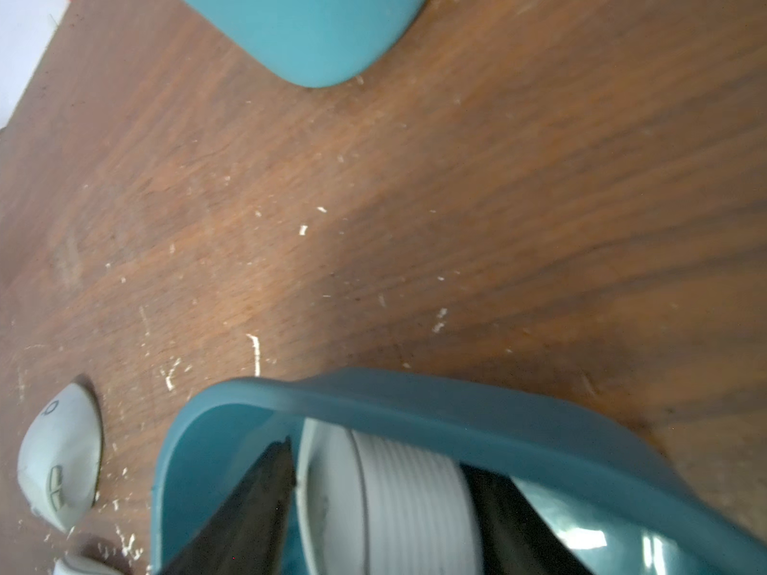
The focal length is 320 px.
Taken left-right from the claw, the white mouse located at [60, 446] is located 23.1 cm left.
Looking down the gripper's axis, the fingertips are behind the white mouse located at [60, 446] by 9.8 cm.
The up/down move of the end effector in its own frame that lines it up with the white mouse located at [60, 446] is 12.2 cm down.
